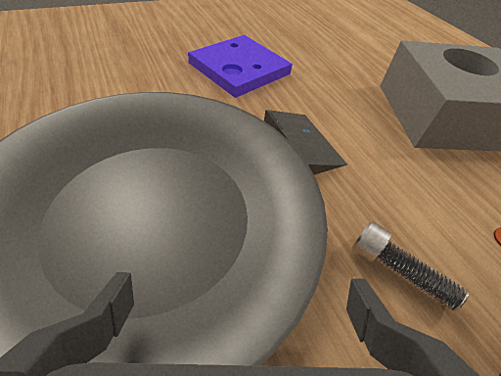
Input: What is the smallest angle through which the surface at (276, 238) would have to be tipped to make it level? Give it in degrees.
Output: 25
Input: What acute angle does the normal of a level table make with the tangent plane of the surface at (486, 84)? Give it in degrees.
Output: 90
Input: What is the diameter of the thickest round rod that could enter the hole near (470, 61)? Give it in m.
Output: 0.05
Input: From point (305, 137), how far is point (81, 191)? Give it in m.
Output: 0.19
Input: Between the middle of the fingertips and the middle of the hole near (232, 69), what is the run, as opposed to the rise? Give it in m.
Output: 0.25
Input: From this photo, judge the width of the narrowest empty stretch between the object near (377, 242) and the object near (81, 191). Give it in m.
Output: 0.02
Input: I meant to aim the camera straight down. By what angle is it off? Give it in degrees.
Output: 40
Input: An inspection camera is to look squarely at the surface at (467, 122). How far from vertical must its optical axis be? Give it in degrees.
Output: 90
